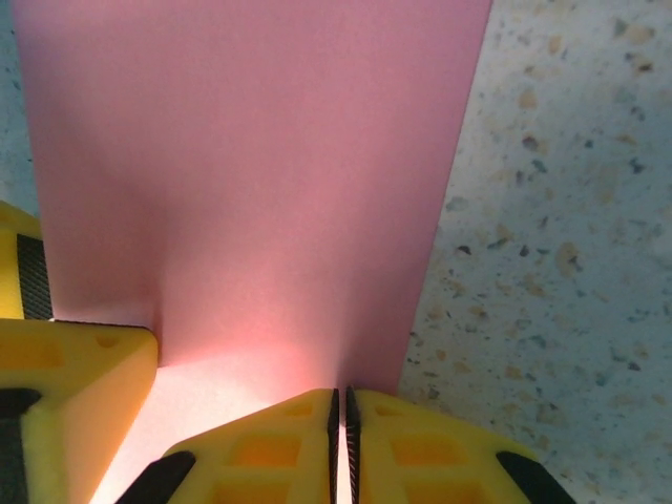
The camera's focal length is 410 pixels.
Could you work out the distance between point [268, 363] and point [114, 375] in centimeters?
3 centimeters

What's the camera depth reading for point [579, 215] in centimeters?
6 centimeters

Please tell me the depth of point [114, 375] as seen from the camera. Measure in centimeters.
8 centimeters

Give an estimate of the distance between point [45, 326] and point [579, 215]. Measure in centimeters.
10 centimeters

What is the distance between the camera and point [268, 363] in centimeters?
9 centimeters

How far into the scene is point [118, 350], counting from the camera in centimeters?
8 centimeters

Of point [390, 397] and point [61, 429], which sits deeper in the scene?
Point [390, 397]

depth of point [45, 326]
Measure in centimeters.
8 centimeters

